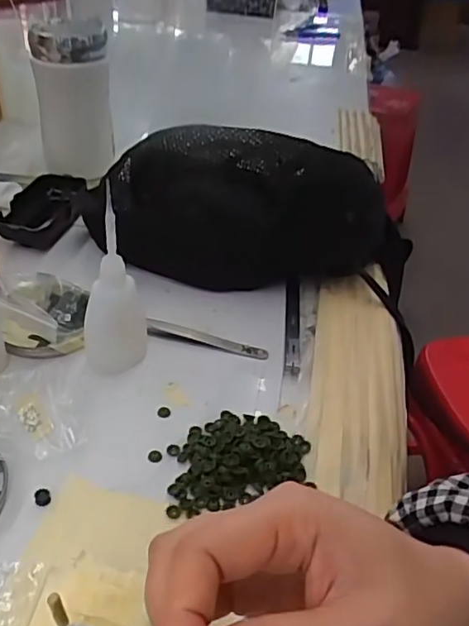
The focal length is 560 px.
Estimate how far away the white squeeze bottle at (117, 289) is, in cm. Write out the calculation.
Edges: (108, 184), (107, 375)
True size ≈ 12.6 cm
Size in the image = √((108 - 107)² + (375 - 184)²) = 191 px
Distance from the camera = focal length · true size / size in the image = 560 · 12.6 / 191 = 36.9 cm
